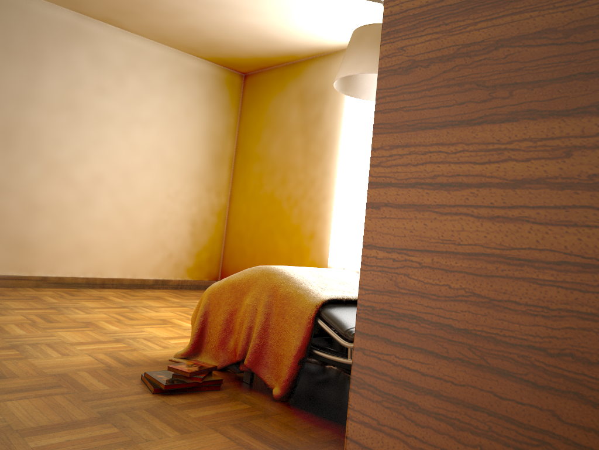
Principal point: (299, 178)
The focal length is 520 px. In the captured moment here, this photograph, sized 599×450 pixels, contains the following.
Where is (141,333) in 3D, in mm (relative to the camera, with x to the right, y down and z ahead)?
(-934, 912, 3050)

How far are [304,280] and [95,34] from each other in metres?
3.70

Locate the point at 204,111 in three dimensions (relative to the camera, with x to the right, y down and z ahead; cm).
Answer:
(-104, -73, 564)

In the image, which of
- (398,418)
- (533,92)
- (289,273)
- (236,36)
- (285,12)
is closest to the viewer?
(533,92)

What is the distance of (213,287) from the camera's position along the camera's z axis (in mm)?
2541

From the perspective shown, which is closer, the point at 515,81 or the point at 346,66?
the point at 515,81

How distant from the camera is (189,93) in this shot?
5.51m

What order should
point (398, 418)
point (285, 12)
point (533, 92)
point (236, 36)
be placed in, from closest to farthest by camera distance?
1. point (533, 92)
2. point (398, 418)
3. point (285, 12)
4. point (236, 36)

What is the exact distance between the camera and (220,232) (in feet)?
18.9

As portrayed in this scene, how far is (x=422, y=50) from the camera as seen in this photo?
0.24m

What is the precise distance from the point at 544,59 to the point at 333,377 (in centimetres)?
251

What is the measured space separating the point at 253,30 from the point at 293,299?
3.18 meters

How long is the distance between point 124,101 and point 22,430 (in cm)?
390

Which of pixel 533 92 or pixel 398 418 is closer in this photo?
pixel 533 92

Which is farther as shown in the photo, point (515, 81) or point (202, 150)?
point (202, 150)

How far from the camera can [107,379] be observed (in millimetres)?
2089

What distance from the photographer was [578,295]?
6.9 inches

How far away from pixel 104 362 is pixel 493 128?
8.14ft

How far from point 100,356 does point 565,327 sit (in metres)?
2.60

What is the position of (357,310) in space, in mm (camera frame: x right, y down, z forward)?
(27, 62, 243)

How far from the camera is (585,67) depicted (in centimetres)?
19

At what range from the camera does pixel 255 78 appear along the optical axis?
19.2 feet

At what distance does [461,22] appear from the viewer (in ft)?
0.74
